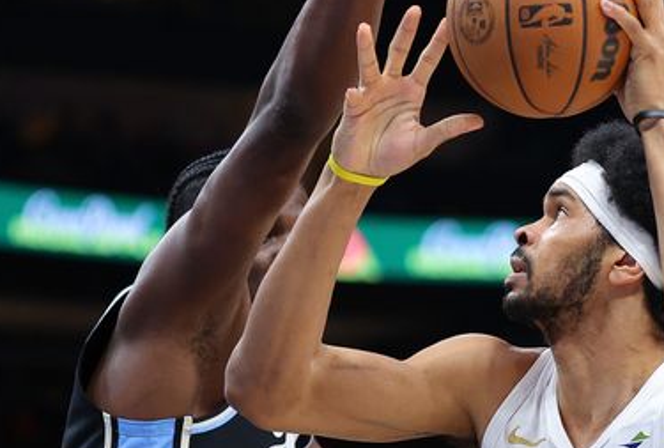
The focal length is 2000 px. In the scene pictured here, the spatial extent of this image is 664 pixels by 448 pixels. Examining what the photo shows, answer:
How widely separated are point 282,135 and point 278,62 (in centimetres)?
22

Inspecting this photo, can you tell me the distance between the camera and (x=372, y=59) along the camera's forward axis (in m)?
3.92

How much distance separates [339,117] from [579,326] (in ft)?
2.20

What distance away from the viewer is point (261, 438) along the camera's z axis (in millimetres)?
4343

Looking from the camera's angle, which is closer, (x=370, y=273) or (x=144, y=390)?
(x=144, y=390)

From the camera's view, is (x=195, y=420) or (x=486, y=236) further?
(x=486, y=236)

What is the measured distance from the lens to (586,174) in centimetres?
413

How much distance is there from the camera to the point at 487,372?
14.2 feet

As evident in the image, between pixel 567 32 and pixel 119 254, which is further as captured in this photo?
pixel 119 254

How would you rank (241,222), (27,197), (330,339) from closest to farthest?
(241,222)
(27,197)
(330,339)

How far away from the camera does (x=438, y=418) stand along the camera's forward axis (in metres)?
4.29

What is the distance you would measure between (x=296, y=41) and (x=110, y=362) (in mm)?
784

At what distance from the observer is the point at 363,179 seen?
3.89 m

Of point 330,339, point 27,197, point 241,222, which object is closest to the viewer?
point 241,222

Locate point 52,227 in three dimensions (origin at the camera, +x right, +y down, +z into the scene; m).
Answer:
(-3.19, 0.04, 23.15)

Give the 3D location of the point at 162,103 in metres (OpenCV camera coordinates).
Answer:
(-2.44, -1.73, 29.02)

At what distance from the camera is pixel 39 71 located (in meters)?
25.4

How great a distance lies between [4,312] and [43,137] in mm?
5187

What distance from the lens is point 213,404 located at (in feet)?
14.1

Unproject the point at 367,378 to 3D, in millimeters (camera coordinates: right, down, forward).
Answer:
(74, 319, 4156)

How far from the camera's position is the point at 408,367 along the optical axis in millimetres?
4240

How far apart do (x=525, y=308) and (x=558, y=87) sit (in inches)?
18.0

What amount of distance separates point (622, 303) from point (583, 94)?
44 cm
